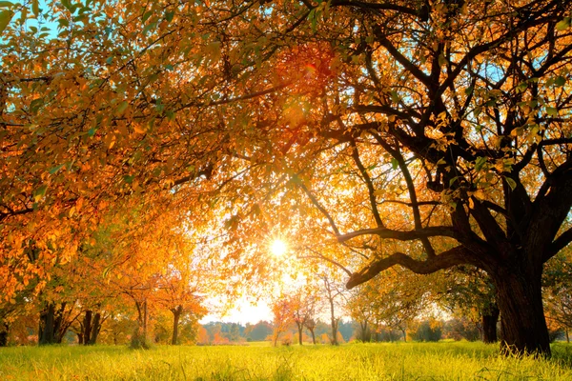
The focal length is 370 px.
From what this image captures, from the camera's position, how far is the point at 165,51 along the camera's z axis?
411 cm

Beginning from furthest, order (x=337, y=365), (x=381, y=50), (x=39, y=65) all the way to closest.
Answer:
1. (x=381, y=50)
2. (x=337, y=365)
3. (x=39, y=65)

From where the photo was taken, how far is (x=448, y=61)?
7684 mm

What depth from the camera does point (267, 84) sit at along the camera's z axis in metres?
6.71

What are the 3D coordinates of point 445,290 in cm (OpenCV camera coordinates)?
(856, 539, 2005)

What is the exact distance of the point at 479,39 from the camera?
6316 mm

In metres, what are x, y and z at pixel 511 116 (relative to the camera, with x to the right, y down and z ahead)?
(5.02, -1.65, 8.33)

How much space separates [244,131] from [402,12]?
3.88 m

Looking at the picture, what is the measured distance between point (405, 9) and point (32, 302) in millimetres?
25979

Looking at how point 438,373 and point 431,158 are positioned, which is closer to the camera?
point 438,373

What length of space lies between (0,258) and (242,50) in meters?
5.99

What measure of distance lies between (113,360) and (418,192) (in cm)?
1016

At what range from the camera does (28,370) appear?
26.0ft

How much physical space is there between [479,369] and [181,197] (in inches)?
249

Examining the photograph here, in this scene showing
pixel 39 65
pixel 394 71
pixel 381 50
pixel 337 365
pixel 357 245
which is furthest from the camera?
pixel 357 245

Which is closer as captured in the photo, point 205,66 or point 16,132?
point 205,66

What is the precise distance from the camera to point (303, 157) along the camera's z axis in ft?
21.3

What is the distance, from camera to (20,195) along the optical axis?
6039mm

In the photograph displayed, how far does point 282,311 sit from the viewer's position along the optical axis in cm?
3722

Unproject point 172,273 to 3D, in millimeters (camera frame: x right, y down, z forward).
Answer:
(-6460, 4730, 21203)

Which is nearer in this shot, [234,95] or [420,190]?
[234,95]

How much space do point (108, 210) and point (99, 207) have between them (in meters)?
0.22

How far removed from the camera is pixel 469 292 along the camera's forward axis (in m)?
19.8
